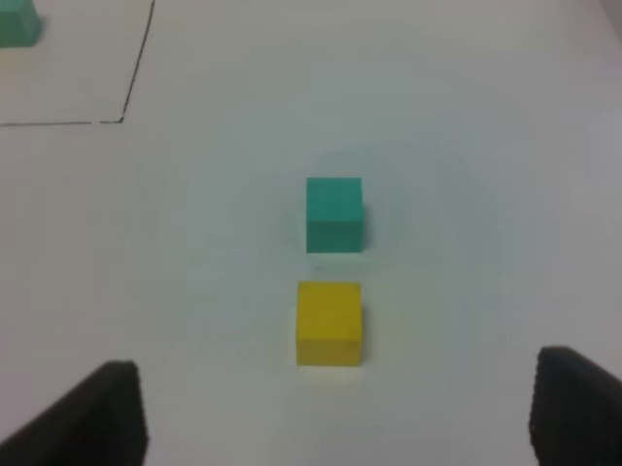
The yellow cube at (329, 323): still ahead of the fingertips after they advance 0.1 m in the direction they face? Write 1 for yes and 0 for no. 1
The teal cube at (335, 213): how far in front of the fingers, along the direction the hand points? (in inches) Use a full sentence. The forward offset of the teal cube at (335, 213) from the gripper's fingertips along the gripper's pointing direction is 11.2 in.
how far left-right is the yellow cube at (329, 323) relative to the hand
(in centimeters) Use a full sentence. To line the gripper up with the yellow cube at (329, 323), it needs to move 1.4 cm right.
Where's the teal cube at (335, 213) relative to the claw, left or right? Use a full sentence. To center on the teal cube at (335, 213), the arm must translate right.
